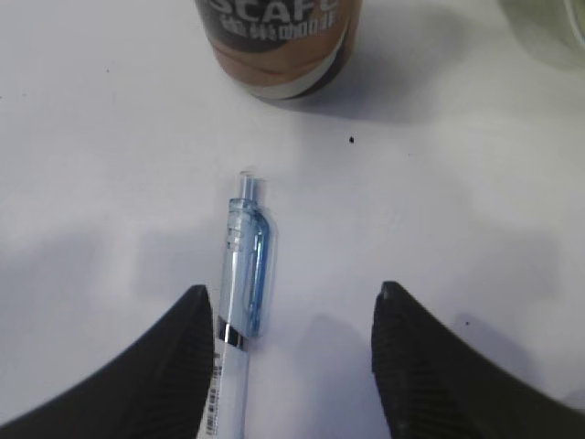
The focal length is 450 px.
the surface at (276, 294) depth from viewpoint: 0.168 m
estimated depth of the surface at (398, 188): 0.176 m
Euclidean the surface at (249, 61)–the surface at (276, 294): 0.084 m
the surface at (8, 69) depth: 0.197 m
